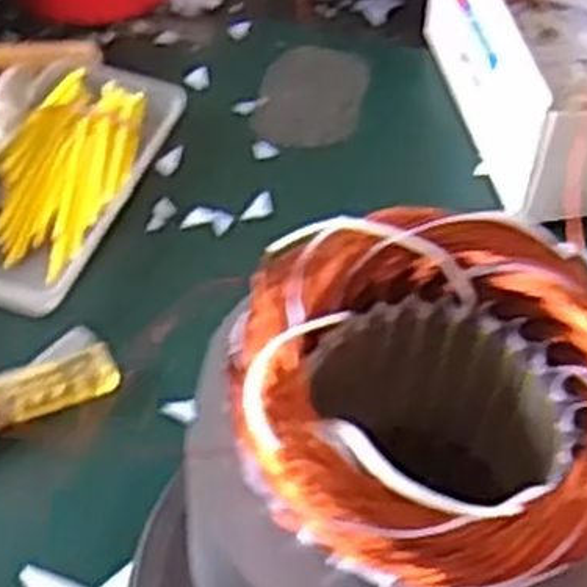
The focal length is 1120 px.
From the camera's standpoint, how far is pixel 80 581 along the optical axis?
0.450 metres

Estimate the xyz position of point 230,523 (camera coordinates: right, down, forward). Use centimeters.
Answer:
(-1.9, 7.0, 35.5)

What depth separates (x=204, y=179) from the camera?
590 millimetres

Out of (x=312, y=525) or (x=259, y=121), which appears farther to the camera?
(x=259, y=121)

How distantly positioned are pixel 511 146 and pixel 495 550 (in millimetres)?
294

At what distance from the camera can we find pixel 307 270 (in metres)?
0.350

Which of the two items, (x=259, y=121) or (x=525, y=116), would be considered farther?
(x=259, y=121)

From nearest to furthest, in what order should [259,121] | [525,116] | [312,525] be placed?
[312,525] < [525,116] < [259,121]

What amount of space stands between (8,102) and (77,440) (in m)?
0.182

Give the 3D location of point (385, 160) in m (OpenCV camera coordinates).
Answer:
(0.051, -0.073, 0.606)

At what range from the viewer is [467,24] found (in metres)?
0.596

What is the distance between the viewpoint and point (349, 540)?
31.8 centimetres

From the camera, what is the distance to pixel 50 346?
51.5 cm

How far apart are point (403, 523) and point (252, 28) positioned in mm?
428

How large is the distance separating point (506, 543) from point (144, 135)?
34.3cm

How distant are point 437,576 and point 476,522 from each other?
21 mm

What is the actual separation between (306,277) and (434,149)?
0.282 meters

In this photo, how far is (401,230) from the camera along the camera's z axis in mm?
359

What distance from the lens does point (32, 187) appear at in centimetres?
56.2

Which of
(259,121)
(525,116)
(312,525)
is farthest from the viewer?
(259,121)

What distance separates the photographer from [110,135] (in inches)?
22.75

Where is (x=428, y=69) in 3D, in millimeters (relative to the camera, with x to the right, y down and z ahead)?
(80, -133, 649)
